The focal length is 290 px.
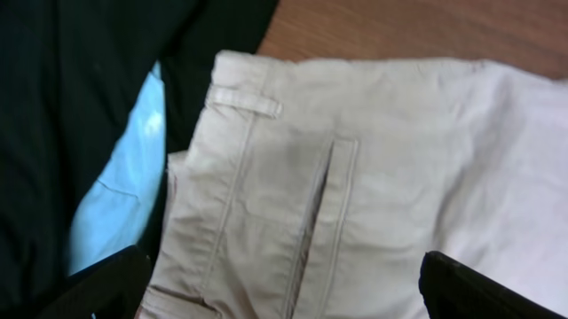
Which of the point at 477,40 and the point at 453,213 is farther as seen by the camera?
the point at 477,40

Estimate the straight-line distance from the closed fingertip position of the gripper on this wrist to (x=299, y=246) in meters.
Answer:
0.125

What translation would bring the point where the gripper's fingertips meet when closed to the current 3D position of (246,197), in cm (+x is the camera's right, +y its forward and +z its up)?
(-2.9, 12.9, 0.5)

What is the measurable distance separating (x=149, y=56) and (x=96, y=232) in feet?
0.462

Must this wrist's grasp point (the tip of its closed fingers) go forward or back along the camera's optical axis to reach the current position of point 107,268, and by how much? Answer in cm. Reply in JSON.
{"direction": "back", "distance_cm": 2.0}

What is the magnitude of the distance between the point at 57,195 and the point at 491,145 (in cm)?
32.8

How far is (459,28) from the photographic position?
241 mm

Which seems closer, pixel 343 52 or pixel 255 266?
pixel 255 266

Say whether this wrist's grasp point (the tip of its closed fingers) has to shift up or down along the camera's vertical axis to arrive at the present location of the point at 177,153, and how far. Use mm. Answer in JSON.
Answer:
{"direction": "up", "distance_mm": 39}

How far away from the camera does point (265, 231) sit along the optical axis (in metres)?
0.219

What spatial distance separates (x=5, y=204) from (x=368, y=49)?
0.991 feet

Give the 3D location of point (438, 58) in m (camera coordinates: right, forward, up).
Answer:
(0.128, 0.238, 0.085)

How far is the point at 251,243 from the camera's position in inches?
8.58

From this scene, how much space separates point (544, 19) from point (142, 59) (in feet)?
1.074

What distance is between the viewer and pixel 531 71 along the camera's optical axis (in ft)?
0.756

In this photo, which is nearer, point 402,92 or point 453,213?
point 453,213

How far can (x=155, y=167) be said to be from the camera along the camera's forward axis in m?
0.219

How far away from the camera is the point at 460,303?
75mm

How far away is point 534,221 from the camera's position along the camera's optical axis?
0.212 meters

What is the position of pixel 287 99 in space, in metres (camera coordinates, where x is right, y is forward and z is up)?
(0.001, 0.239, 0.050)

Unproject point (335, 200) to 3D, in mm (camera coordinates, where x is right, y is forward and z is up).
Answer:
(38, 217, -30)

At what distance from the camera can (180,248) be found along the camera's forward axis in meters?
0.219

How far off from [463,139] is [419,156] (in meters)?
0.038

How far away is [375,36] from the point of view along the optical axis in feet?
0.803

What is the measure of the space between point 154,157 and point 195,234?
6.7 centimetres
